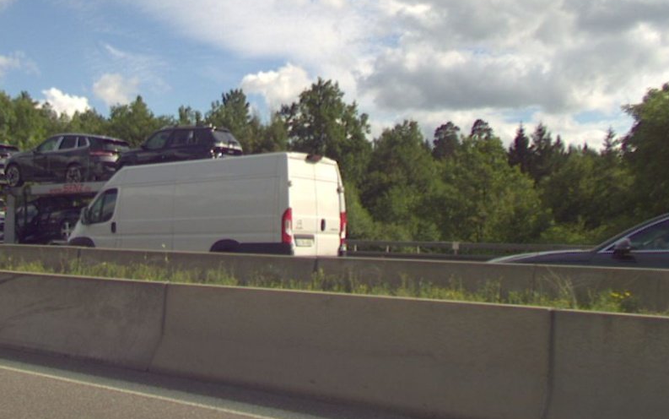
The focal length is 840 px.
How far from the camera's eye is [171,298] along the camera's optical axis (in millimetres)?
7663

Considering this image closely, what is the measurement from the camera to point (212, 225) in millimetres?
15611

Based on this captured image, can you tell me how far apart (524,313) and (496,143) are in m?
38.9

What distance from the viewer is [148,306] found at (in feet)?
25.5

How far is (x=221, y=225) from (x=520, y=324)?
10.0 m

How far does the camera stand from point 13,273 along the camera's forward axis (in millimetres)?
8942

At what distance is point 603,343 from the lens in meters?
5.80

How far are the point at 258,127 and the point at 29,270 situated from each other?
35.8m

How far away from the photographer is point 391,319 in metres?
6.55

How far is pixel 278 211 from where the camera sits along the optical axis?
14898mm

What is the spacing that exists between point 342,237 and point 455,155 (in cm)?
2866

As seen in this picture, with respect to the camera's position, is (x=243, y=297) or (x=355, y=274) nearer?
(x=243, y=297)

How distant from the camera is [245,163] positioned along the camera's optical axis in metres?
15.4

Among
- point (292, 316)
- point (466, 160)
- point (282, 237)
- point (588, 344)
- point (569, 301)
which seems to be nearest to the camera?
point (588, 344)

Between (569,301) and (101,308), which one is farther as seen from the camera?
(101,308)

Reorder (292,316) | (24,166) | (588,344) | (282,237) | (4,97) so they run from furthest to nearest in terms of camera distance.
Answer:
(4,97) > (24,166) > (282,237) > (292,316) > (588,344)

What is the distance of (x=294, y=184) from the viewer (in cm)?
1488

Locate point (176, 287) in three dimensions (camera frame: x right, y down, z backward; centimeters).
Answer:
(-146, 70, -768)

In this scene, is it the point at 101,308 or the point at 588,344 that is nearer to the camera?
the point at 588,344

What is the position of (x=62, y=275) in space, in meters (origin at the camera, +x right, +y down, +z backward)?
(-2.86, 0.68, -8.52)

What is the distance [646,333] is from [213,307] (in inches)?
136

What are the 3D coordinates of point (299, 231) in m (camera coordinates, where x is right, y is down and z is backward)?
(-0.65, 0.37, -15.00)

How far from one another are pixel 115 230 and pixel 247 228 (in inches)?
134
